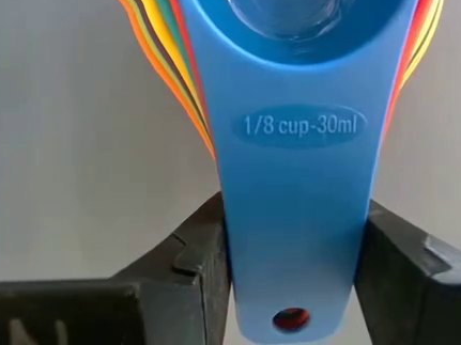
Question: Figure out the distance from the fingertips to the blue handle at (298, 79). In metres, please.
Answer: approx 0.054 metres

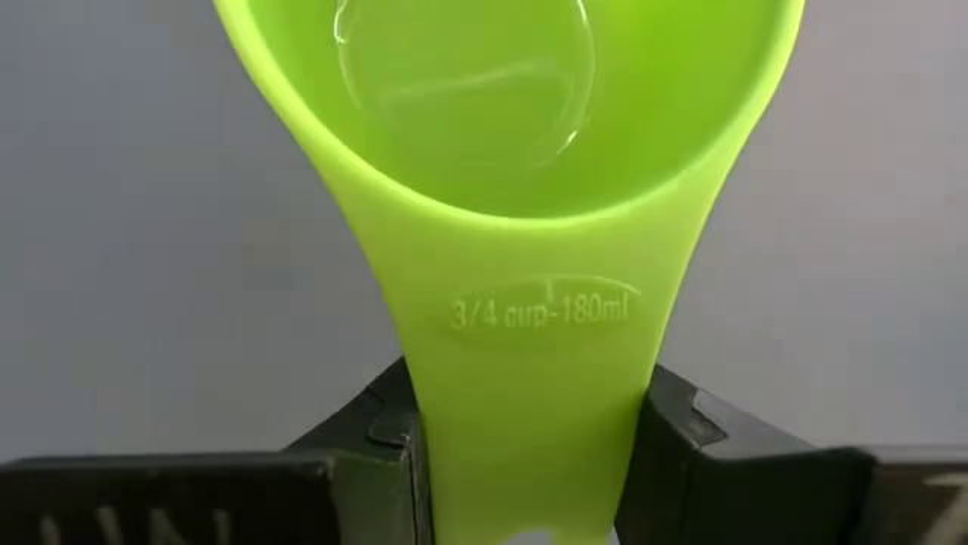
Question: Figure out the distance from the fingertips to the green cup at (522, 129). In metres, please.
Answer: approx 0.053 metres

